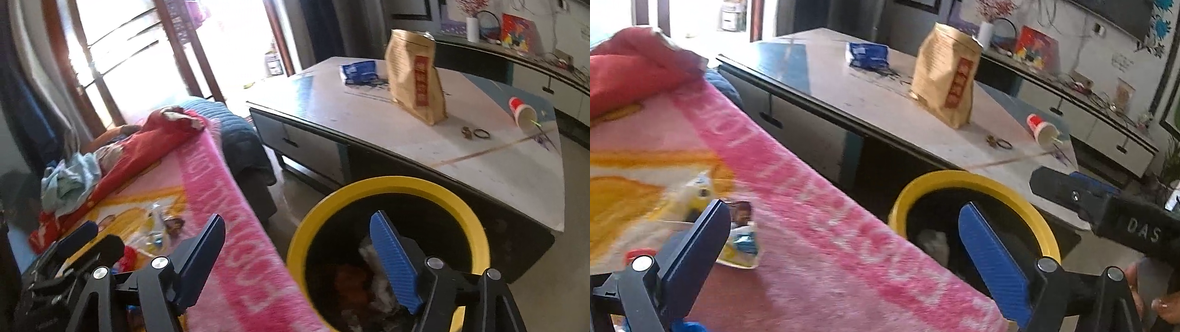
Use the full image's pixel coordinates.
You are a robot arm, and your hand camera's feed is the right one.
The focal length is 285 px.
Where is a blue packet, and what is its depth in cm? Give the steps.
Location: (867, 54)
Edges: (846, 55), (887, 56)
Size in pixels = sqrt((887 - 846)**2 + (56 - 55)**2) = 41 px
Real size ~ 15.8 cm
Depth = focal length * real size / size in pixels = 285 * 15.8 / 41 = 109.8 cm
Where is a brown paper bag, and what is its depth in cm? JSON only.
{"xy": [949, 82], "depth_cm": 71.1}
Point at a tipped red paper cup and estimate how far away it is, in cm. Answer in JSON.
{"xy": [1042, 130], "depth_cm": 73.3}
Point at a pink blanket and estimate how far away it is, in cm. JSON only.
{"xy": [848, 239], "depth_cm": 25.1}
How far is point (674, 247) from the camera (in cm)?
7.4
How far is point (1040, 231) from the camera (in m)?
0.350
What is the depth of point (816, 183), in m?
0.308
